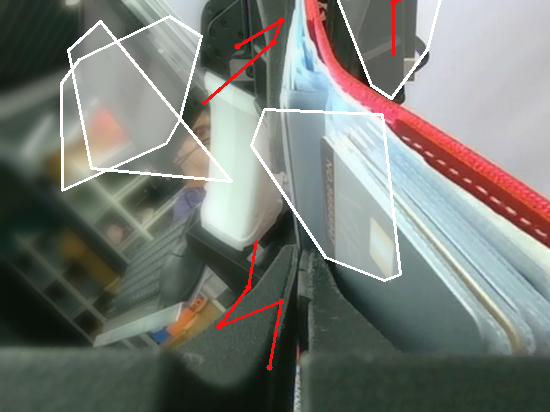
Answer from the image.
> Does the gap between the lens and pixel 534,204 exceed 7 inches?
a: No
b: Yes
a
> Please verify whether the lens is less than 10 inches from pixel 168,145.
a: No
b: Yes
a
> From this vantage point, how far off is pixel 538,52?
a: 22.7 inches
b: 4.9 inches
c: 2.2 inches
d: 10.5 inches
a
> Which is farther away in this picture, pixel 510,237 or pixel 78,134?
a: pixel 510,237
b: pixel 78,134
b
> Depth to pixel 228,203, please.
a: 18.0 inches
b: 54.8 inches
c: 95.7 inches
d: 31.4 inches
a
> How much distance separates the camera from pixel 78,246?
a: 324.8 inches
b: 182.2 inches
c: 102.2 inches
b
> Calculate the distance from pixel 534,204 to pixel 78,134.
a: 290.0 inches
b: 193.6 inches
b
